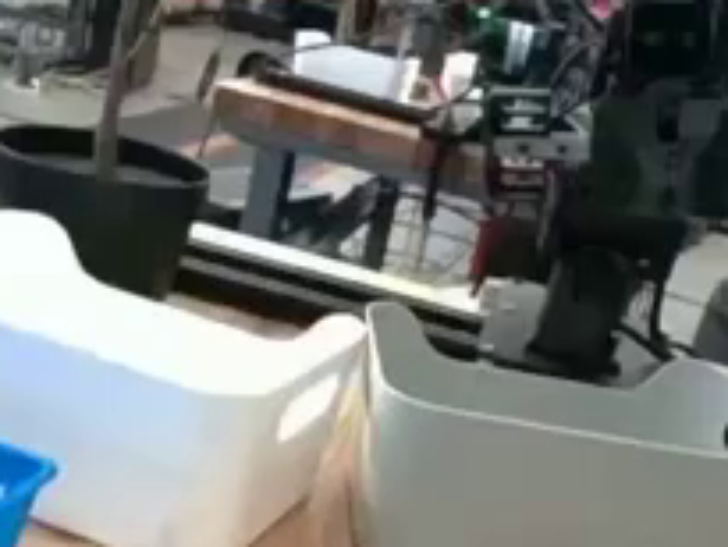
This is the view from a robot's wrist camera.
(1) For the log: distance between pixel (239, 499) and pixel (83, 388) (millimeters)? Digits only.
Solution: 73
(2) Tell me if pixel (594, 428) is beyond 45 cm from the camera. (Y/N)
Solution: Y
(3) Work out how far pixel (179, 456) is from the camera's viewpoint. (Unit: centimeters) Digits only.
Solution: 43.7
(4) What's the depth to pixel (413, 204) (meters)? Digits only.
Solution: 2.044
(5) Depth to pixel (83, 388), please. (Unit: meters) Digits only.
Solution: 0.440
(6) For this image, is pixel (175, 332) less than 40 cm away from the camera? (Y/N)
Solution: N
